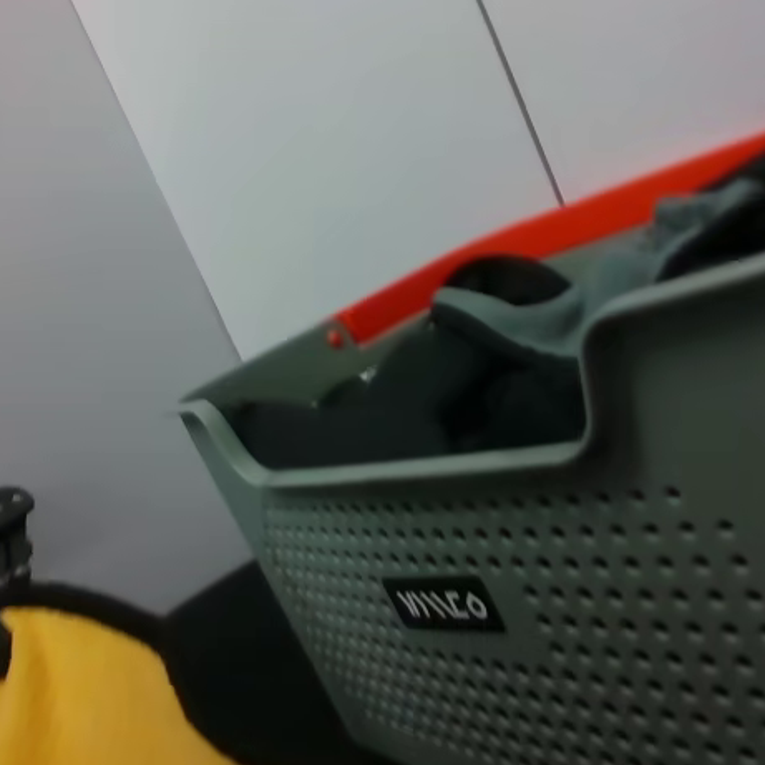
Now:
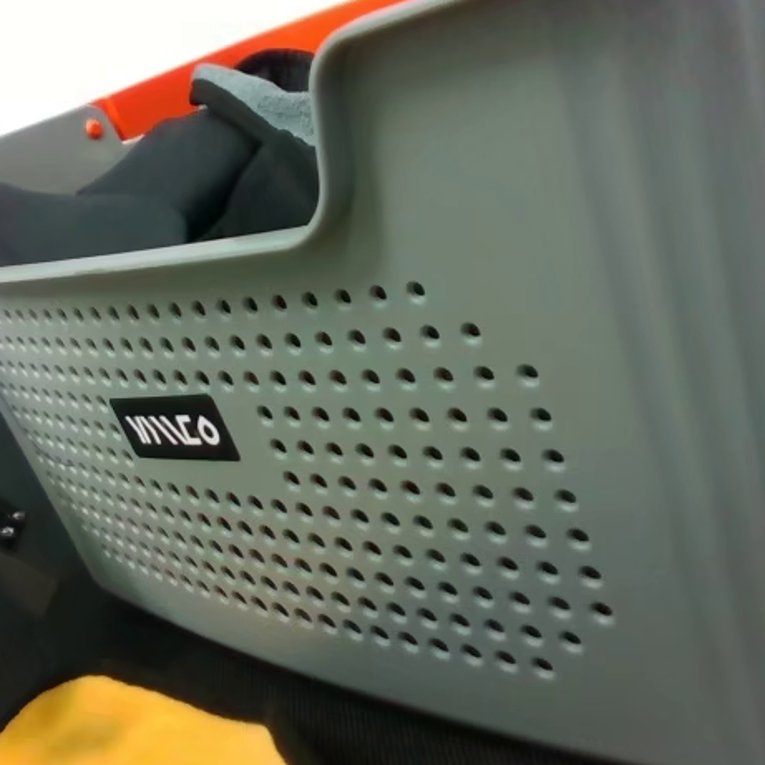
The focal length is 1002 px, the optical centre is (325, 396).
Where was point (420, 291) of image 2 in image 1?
[676, 493]
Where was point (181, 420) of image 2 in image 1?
[450, 596]
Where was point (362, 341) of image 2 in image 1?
[623, 532]
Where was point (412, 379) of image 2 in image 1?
[670, 564]
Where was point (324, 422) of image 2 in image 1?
[588, 599]
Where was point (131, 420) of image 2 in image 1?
[402, 596]
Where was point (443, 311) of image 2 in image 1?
[700, 510]
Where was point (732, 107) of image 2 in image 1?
out of view
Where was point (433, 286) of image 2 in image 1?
[689, 490]
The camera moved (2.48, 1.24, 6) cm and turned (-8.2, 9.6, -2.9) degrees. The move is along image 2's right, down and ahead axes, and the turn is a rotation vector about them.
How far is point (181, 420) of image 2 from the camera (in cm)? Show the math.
In image 1: (450, 596)
Lens distortion: small
Without the rotation = (450, 596) rotated by (8.2, -9.6, 2.9) degrees = (274, 451)
Shift in x = 274 - 181 = 93 px
Pixels from centre = 274 - 325 = -51 px
Depth = (focal length × move right - pixels from centre × move ahead) / shift = (1002 × 2.48 - (-51) × 6) / 93 = (2484.96 - (-306)) / 93 = 2790.96 / 93 = 30.0 cm
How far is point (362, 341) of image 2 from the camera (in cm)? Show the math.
In image 1: (623, 532)
Lens distortion: small
Without the rotation = (623, 532) rotated by (8.2, -9.6, 2.9) degrees = (442, 395)
Shift in x = 442 - 362 = 80 px
Pixels from centre = 442 - 325 = 117 px
Depth = (focal length × move right - pixels from centre × move ahead) / shift = (1002 × 2.48 - 117 × 6) / 80 = (2484.96 - 702) / 80 = 1782.96 / 80 = 22.3 cm
